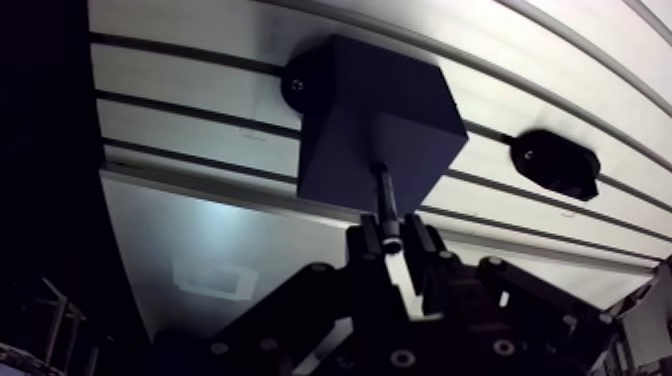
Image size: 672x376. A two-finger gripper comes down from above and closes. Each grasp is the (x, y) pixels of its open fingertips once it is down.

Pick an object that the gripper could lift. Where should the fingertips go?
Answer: [[540, 189], [583, 130]]

